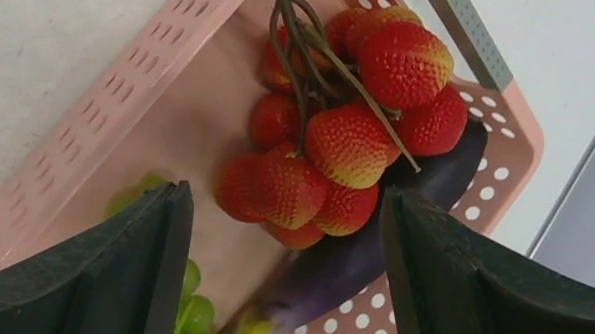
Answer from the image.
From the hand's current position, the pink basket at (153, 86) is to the left.
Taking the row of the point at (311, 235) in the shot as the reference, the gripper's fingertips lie above it.
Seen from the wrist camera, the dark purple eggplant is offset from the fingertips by 2.4 cm to the right.
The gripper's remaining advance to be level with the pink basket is 4.5 cm.
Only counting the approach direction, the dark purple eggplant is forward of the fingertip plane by 4.8 cm.
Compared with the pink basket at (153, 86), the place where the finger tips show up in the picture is lower.
